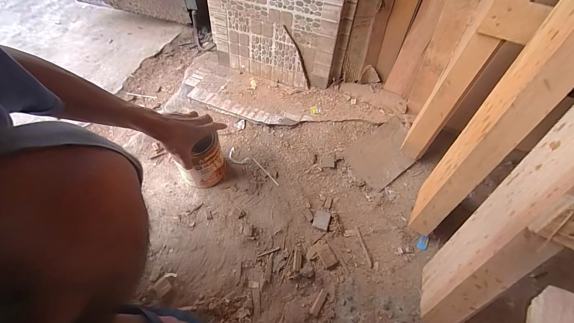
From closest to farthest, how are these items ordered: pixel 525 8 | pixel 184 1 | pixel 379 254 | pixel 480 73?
1. pixel 525 8
2. pixel 480 73
3. pixel 379 254
4. pixel 184 1

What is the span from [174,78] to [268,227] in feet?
2.114

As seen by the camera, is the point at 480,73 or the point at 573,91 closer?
the point at 573,91

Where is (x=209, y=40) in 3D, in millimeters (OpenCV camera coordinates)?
(-316, -491, 1034)

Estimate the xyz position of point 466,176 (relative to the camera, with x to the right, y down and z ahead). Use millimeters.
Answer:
(288, 24, 406)

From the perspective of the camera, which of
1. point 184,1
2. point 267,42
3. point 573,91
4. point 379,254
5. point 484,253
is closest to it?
point 573,91

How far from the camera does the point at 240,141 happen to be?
717 millimetres

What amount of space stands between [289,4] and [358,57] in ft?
0.780

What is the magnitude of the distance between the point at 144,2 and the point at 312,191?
1065 mm

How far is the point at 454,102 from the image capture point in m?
0.509

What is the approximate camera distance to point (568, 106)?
300mm

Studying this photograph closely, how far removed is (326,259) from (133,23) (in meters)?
1.367

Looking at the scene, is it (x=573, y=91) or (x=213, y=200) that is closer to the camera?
(x=573, y=91)

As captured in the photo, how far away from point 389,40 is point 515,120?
451mm

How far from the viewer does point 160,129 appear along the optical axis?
44.7cm

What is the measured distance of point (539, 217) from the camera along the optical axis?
27.6 centimetres

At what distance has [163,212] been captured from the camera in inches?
23.43

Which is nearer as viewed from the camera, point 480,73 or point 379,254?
point 480,73

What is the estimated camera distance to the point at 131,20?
122.3 cm

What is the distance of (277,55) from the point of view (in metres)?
0.759

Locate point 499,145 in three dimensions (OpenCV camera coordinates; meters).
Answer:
(0.300, -0.022, 0.357)

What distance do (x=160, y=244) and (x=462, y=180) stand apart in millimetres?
598

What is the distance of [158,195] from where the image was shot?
2.033 ft
